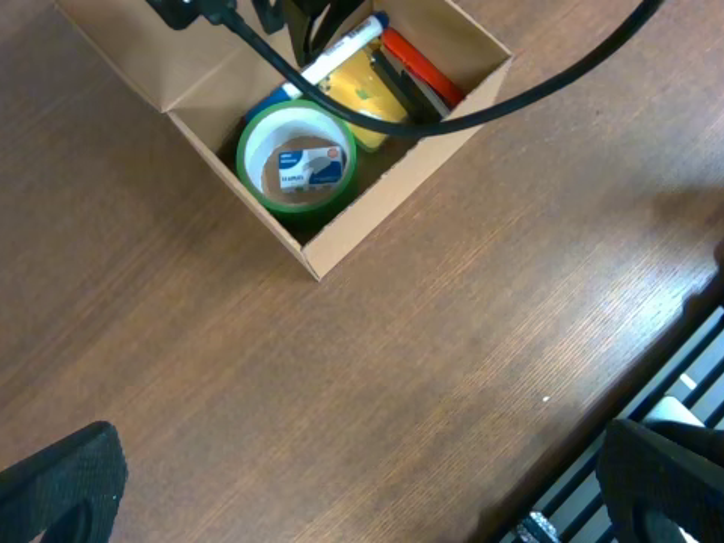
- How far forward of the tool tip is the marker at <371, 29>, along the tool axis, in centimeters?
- To be level with the marker at <371, 29>, the gripper must still advance 36.0 centimeters.
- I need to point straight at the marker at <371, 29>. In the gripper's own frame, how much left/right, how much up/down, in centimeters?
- The alignment correction needed for the marker at <371, 29> in the end effector's frame is 0.3 centimeters to the right and 7.5 centimeters up.
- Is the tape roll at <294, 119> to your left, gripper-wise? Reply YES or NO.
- YES
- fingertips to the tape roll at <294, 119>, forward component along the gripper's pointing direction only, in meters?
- The gripper's remaining advance to be level with the tape roll at <294, 119> is 0.327 meters.
